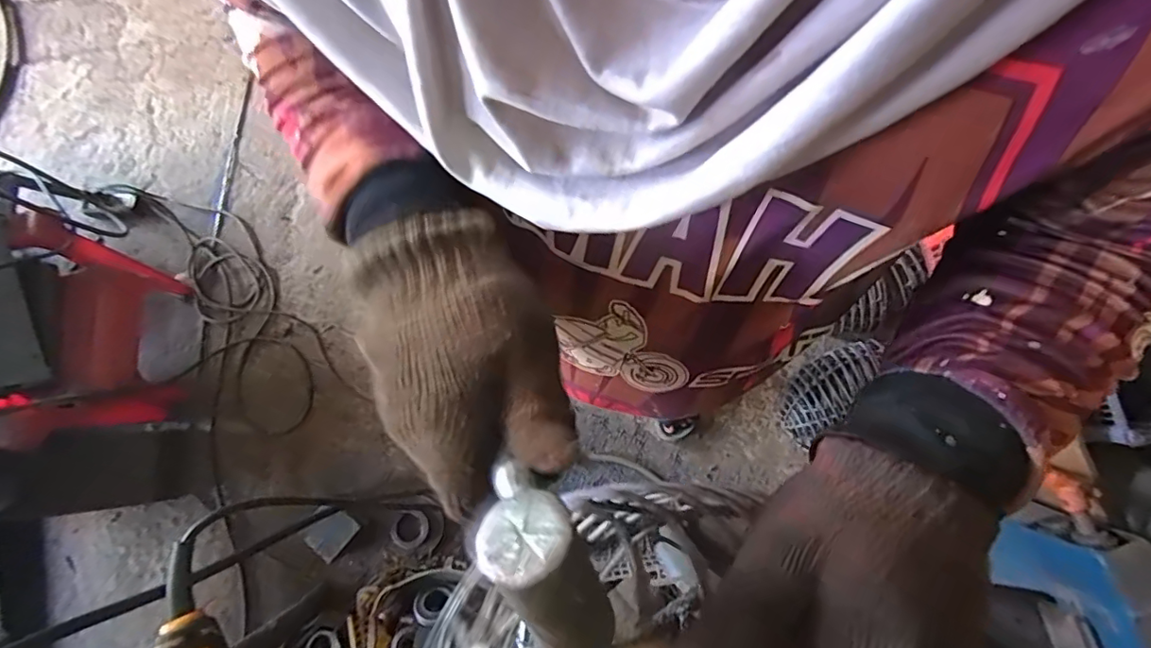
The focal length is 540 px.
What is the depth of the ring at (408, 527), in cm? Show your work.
Opposite edges: (390, 530), (431, 530)
Physical size ~ 9.2 cm
Apparent size = 431 - 390 = 41 px
Depth = focal length * physical size / apparent size = 540 * 9.2 / 41 = 121.2 cm
